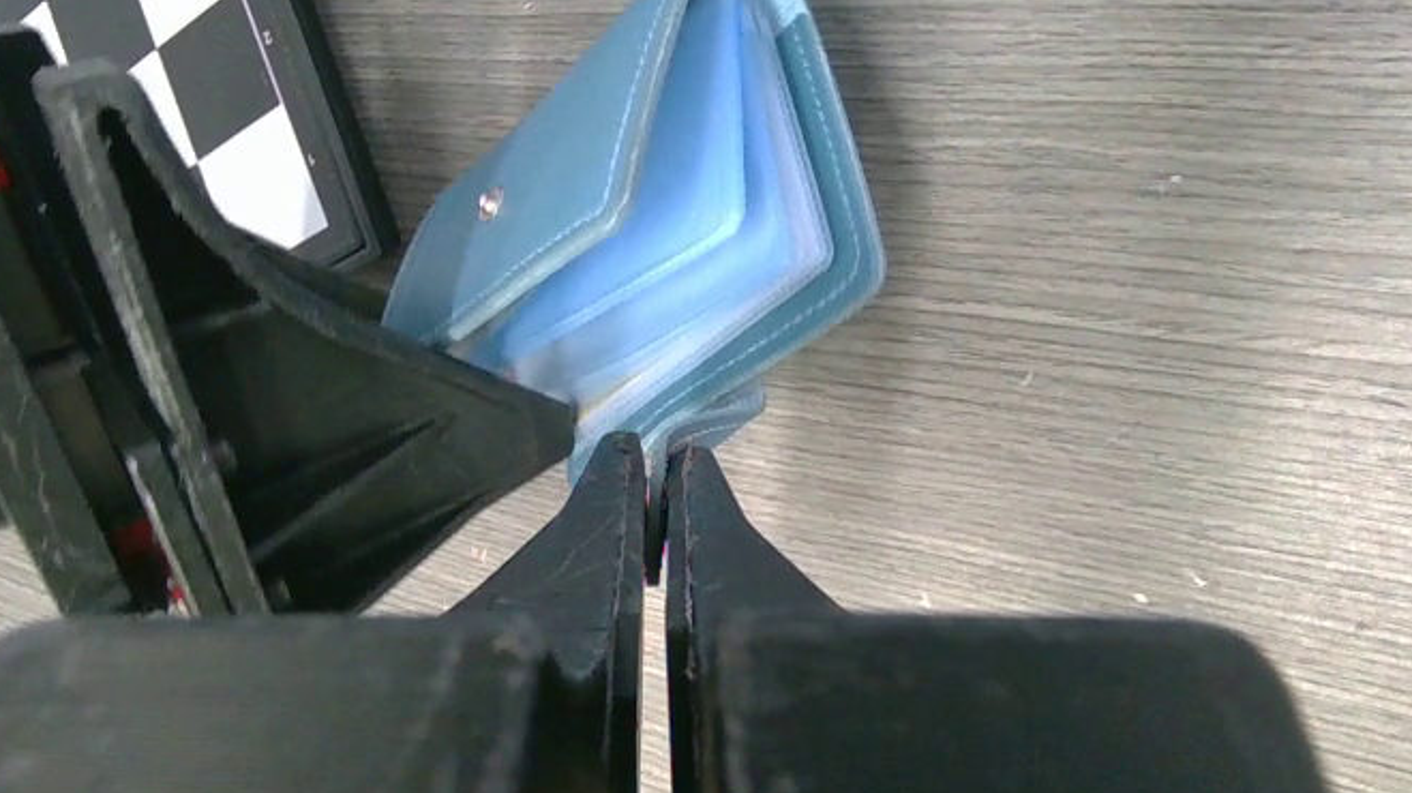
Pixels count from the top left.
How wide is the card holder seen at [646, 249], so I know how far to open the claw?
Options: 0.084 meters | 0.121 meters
0.084 meters
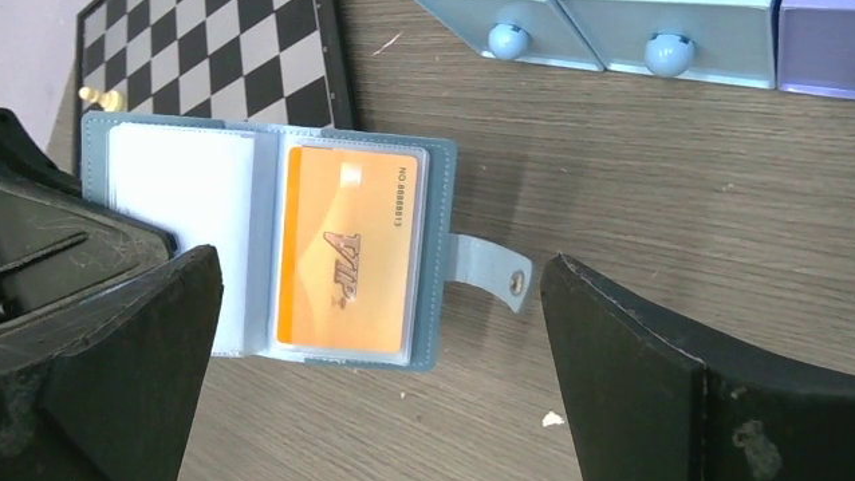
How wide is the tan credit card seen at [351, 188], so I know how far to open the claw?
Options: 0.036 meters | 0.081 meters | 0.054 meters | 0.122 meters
0.054 meters
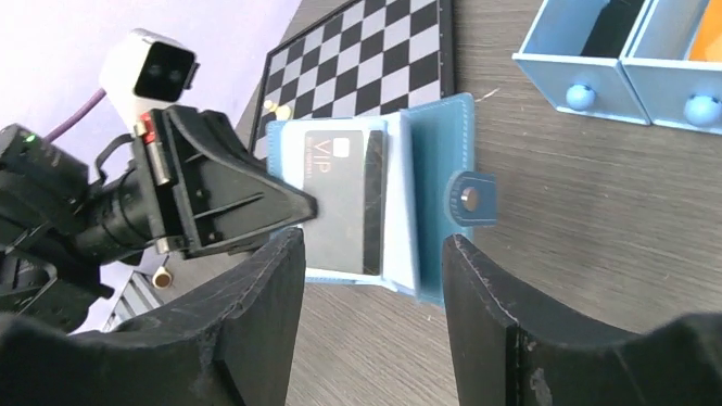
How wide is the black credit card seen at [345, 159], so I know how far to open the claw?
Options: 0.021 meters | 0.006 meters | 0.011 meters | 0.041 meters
0.041 meters
